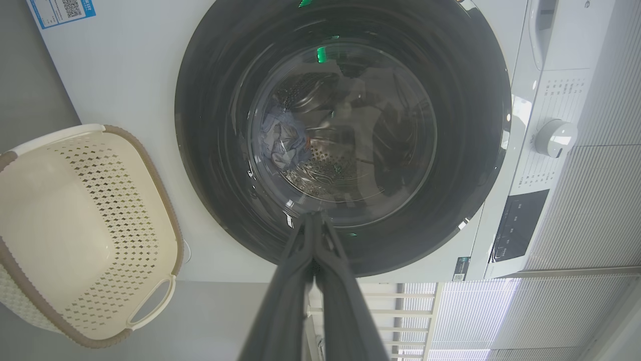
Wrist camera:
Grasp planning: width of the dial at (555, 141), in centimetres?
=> I'd say 5.1cm.
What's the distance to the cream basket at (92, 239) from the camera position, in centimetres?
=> Approximately 44.4cm.
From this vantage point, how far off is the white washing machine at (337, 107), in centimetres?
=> 39.3cm or so.
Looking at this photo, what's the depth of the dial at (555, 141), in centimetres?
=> Roughly 34.4cm from the viewpoint.
